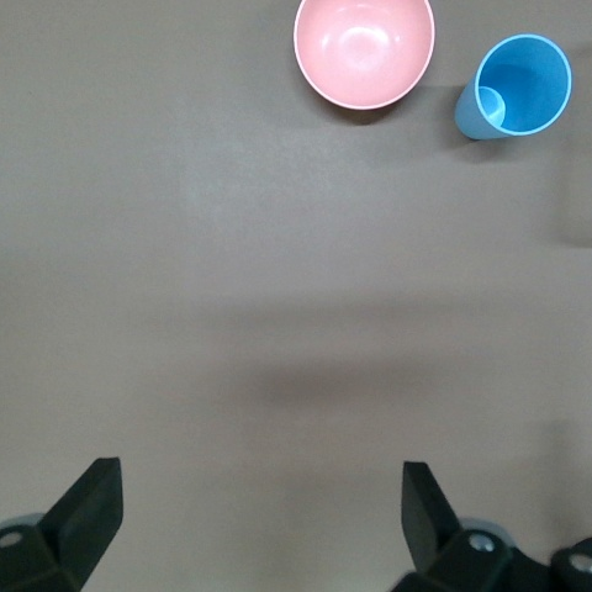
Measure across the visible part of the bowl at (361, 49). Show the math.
Physical size ≈ 13.2 cm
Opposite edges: (296, 54), (431, 54)
Size in the image = 431 − 296 = 135 px
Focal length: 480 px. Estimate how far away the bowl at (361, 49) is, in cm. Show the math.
Distance = focal length × physical size / size in the image = 480 × 13.2 / 135 = 46.9 cm
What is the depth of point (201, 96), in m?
0.518
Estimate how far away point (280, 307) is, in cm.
55.0
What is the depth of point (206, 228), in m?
0.538
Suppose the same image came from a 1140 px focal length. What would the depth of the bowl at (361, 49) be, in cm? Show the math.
Distance = focal length × physical size / size in the image = 1140 × 13.2 / 135 = 111.5 cm
